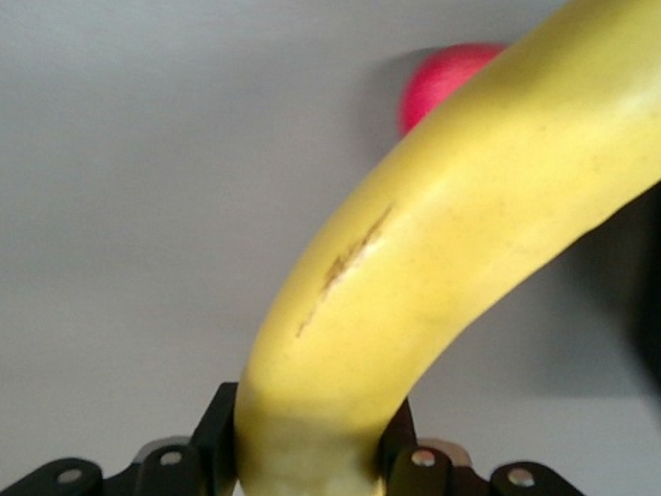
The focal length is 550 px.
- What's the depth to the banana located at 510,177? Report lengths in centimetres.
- About 9.6 cm.
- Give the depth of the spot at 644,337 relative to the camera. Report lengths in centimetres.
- About 34.0 cm.
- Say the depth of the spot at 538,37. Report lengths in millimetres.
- About 101 mm.
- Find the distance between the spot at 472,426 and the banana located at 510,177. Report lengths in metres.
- About 0.355 m.
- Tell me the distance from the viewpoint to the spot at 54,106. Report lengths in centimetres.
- About 33.4 cm.
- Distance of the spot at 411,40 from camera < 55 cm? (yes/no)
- Yes.
